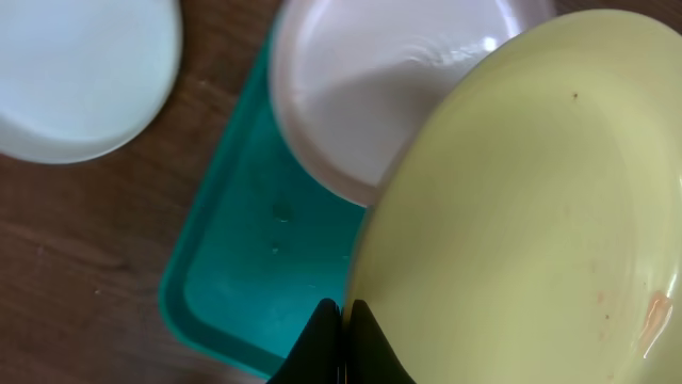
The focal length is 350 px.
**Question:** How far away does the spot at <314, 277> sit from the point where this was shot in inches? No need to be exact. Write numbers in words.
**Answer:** eleven inches

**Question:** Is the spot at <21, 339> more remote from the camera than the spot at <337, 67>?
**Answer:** yes

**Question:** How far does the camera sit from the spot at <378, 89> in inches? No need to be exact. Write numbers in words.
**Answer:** ten inches

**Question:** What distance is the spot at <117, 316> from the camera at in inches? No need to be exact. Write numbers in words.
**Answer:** eleven inches

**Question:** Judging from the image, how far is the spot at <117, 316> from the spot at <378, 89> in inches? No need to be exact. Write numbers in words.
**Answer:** eleven inches

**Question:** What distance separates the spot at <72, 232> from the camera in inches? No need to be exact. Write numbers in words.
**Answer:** eleven inches

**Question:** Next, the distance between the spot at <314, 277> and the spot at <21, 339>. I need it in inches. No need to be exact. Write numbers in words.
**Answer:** ten inches

